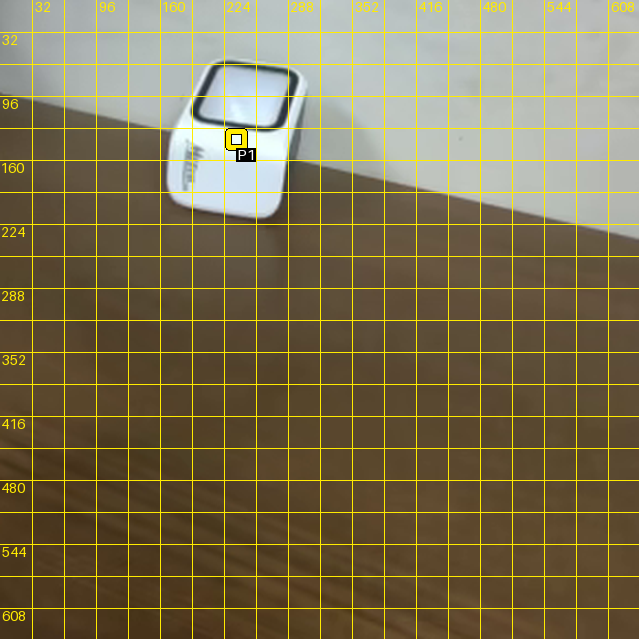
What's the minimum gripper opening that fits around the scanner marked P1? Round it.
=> around 4 inches
